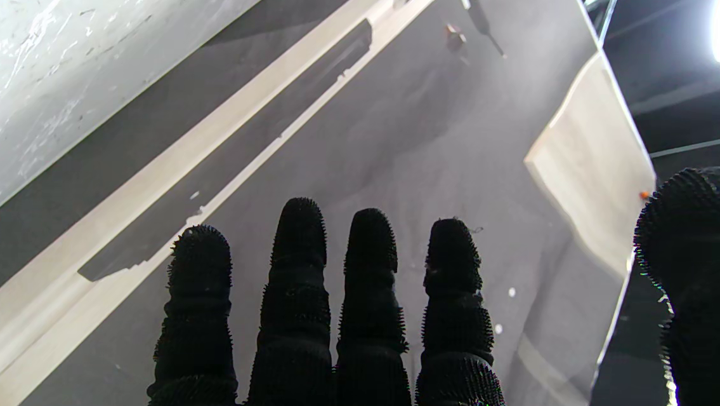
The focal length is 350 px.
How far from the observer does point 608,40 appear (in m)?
3.248

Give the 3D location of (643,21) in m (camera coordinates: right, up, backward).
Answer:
(2.471, 1.575, -3.006)

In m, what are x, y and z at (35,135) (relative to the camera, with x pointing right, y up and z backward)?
(-0.310, 0.064, -0.329)

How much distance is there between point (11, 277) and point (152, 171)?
180 mm

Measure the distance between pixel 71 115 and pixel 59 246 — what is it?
0.149m

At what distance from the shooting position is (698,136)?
9.152 feet

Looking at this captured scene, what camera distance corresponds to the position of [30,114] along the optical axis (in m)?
0.300

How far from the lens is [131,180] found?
433 millimetres

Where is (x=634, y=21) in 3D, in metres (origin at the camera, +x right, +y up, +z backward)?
(2.426, 1.600, -3.057)

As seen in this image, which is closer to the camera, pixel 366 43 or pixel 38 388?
pixel 38 388

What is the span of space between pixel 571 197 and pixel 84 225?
3.412 feet

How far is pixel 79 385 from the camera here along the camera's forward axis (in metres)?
0.387

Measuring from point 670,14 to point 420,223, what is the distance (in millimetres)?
3641

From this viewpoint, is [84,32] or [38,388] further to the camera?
[38,388]

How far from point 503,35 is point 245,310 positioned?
83.0 cm

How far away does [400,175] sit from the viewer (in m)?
0.656

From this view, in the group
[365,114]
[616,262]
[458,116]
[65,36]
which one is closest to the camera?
[65,36]

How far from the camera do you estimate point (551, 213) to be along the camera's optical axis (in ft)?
2.901

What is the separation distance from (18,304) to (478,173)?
76.1 cm

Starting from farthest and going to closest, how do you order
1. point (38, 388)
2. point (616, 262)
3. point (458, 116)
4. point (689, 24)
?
1. point (689, 24)
2. point (616, 262)
3. point (458, 116)
4. point (38, 388)

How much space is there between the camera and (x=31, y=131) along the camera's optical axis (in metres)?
0.320

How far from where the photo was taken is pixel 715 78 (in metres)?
2.667
